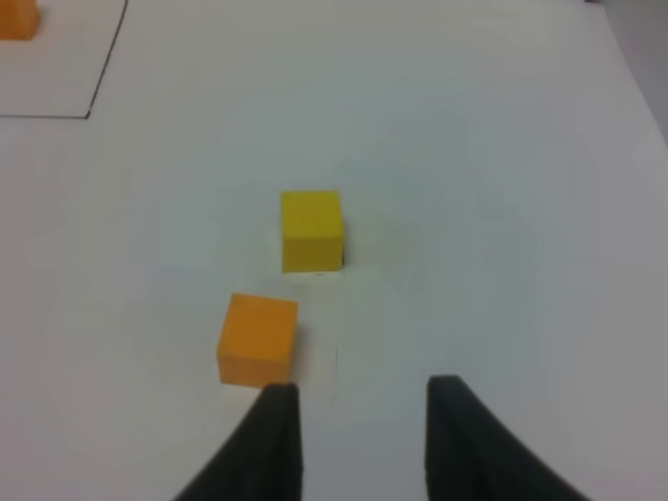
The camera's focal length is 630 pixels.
[request] Estimate the camera's range to the orange cube near column 257, row 339. [mm] Digits only.
[reply] 354
[request] Estimate how much forward motion is left before the fingertips draw level with the yellow cube near column 311, row 230. [mm] Digits only.
[reply] 278
[request] Could you work out how far sideways the hand needs to shift to line up with the orange cube near column 257, row 339? [mm]
[reply] left: 46
[request] Is the yellow cube near column 311, row 230 leftwards compared to the claw? Yes or no?
[reply] Yes
